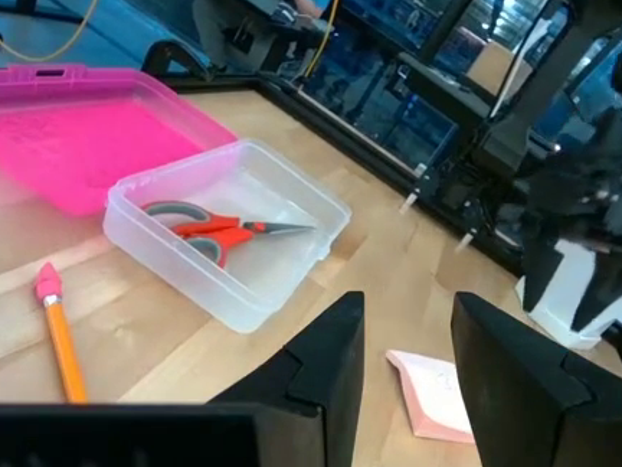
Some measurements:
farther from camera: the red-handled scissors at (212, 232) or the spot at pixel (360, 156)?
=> spot at pixel (360, 156)
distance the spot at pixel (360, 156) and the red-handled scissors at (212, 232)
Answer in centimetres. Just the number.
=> 44.9
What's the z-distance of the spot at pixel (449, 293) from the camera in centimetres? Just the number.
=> 55.9
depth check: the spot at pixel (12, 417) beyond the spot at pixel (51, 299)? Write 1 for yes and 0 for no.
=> 0
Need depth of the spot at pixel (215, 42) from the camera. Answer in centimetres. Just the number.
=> 260.7
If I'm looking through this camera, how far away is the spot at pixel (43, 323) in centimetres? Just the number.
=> 27.0
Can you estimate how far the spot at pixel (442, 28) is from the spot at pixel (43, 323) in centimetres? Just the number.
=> 129.1
